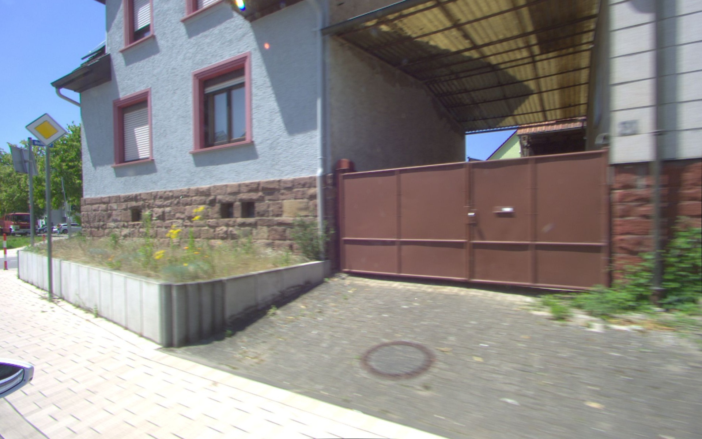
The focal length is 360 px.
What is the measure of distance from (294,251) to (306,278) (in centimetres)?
107

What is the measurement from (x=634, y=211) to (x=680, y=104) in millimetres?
1135

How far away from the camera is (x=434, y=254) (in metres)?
5.22

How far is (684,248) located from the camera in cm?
374

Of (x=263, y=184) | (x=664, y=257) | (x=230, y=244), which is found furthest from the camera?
(x=230, y=244)

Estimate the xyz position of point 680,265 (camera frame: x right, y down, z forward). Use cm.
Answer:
(348, 39, 379)

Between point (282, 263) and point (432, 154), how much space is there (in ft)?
21.4

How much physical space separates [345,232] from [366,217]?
1.61 ft

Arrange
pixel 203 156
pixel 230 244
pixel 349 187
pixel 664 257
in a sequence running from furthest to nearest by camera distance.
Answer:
pixel 203 156, pixel 230 244, pixel 349 187, pixel 664 257

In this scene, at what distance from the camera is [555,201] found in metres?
4.40

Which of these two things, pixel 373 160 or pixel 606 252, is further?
pixel 373 160

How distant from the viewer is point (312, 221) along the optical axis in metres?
6.17

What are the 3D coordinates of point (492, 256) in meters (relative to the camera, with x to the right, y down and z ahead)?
(1.89, 0.39, 4.80)

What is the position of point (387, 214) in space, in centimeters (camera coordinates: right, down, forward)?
(56, -17, 563)

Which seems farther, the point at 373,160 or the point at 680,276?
the point at 373,160

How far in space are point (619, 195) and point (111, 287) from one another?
6516 mm

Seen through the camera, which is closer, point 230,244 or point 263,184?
point 263,184

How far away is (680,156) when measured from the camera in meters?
3.79

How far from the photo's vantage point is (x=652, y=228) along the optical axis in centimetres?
391

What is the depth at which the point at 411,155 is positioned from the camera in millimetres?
9170

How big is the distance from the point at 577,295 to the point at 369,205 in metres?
3.06

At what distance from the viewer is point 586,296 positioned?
4.17m

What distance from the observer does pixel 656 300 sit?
381cm
